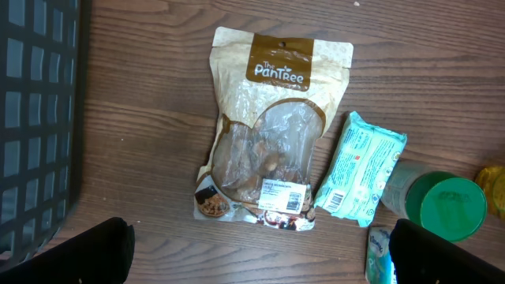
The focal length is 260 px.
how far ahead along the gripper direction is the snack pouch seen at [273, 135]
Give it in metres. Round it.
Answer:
Approximately 0.19 m.
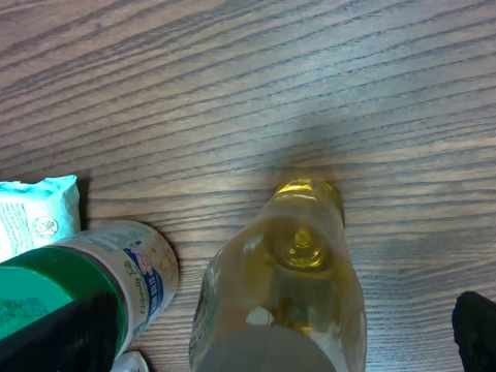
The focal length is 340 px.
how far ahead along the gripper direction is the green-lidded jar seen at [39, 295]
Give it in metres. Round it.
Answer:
Approximately 0.03 m.
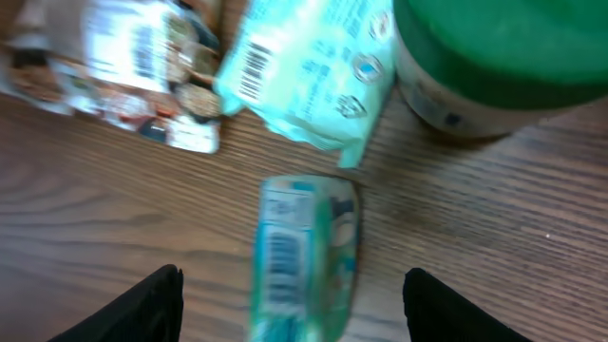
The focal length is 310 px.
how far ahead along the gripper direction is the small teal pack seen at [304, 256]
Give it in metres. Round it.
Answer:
Approximately 0.01 m.
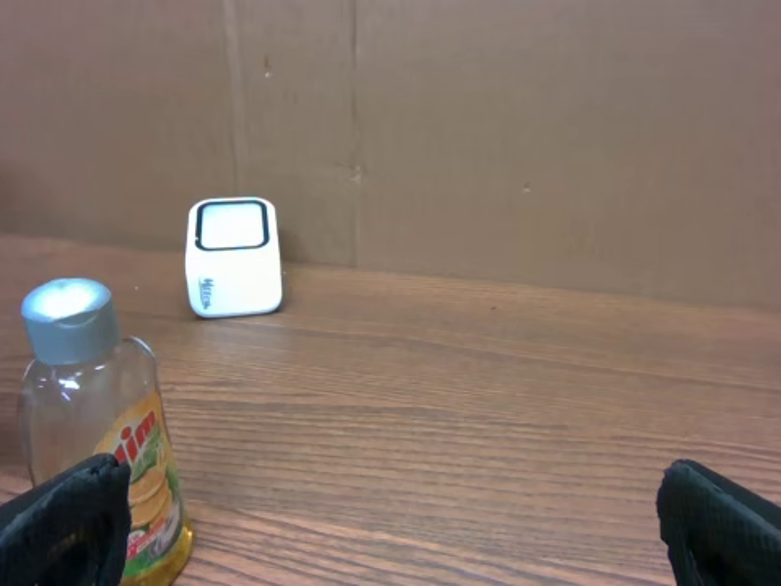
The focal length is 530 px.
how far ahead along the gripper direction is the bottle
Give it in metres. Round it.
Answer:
Approximately 0.10 m.
